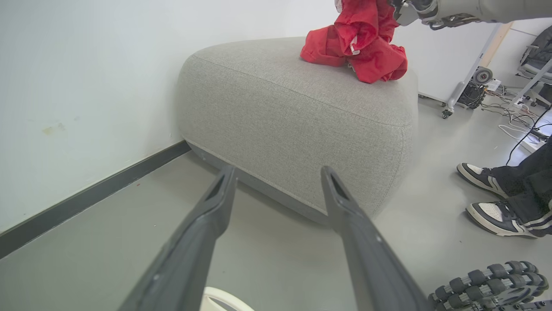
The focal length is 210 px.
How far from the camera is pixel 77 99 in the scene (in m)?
0.379

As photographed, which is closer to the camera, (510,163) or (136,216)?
(136,216)

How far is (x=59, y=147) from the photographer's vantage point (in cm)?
38.7

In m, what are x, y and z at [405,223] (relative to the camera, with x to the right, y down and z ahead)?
(0.384, 0.173, 0.622)

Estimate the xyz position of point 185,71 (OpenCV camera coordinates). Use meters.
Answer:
(-0.217, -0.225, 0.489)

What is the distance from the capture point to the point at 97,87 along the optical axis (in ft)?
1.316

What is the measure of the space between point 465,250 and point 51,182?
103.1cm

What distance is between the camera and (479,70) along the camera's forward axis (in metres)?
1.566

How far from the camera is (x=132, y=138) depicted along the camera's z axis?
0.516 metres

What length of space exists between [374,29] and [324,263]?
502mm

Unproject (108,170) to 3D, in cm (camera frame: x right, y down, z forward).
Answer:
(-41.2, 1.1, 49.7)

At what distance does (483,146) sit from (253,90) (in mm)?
1445

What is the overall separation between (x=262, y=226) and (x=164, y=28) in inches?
20.74

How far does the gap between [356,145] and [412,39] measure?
151.9cm

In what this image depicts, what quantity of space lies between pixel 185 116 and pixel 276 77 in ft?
0.868

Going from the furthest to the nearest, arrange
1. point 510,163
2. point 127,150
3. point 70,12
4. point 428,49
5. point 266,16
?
1. point 428,49
2. point 510,163
3. point 266,16
4. point 127,150
5. point 70,12

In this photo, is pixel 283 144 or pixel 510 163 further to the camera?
pixel 510 163

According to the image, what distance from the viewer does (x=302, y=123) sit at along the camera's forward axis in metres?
0.396

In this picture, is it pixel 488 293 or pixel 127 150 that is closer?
pixel 488 293

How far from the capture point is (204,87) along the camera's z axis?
464 mm

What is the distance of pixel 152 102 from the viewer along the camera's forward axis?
0.522 metres

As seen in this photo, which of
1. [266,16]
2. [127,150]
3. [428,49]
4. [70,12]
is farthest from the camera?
[428,49]

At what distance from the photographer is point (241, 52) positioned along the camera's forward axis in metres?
0.475
